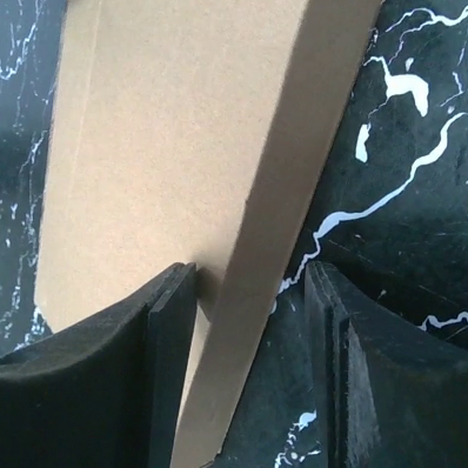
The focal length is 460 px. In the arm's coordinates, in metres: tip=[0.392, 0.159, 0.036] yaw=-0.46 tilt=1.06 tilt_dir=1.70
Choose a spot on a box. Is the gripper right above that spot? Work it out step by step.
Box: pixel (212, 54)
Where the gripper would land: (249, 269)
Gap right in the picture ≈ -0.002 m
Gap up in the picture ≈ 0.066 m
Picture right, in the arm's axes = (cos(yaw), sin(yaw)) = (cos(-0.46), sin(-0.46)) = (0.896, -0.444)
Picture up, in the arm's axes = (-sin(yaw), cos(yaw)) = (0.444, 0.896)
Move = gap right × picture right + gap up × picture up = -0.002 × (0.896, -0.444) + 0.066 × (0.444, 0.896) = (0.028, 0.060) m
Goal = tip + move = (0.392, 0.159) + (0.028, 0.060) = (0.420, 0.219) m
Length of the move = √(0.028² + 0.060²) = 0.066 m
Lined up (within 0.02 m)? 0.066 ≥ 0.02, so no
